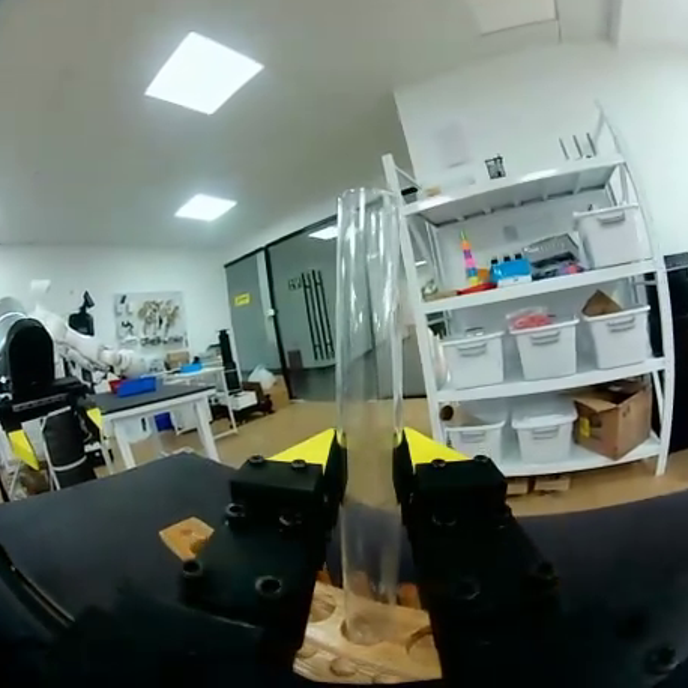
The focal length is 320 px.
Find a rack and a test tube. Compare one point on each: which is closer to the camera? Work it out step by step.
Rack: at (601, 181), depth ≈ 124.1 cm
Test tube: at (367, 248), depth ≈ 10.1 cm
Depths: 10.1 < 124.1
Closer to the camera: test tube
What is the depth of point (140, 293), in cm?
360.8
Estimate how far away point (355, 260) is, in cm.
10.0
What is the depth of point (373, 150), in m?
2.882
